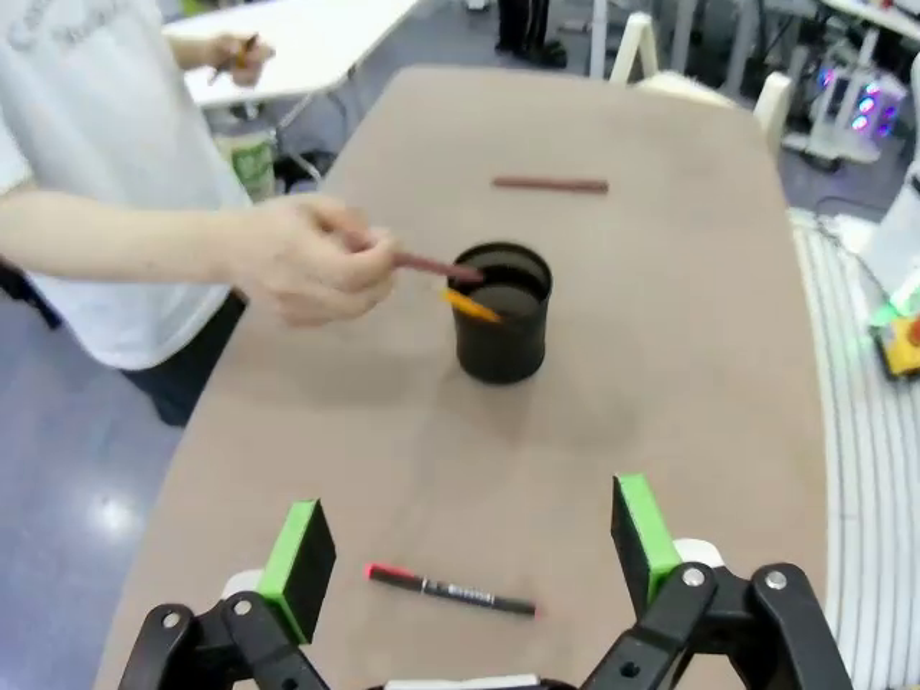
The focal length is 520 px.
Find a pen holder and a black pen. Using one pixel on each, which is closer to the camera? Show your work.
Pen holder: at (499, 352), depth ≈ 41.8 cm
Black pen: at (400, 578), depth ≈ 37.0 cm
Depths: 37.0 < 41.8
Answer: black pen
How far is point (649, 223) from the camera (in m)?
0.560
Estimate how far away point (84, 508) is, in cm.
141.0
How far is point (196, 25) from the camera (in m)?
1.166
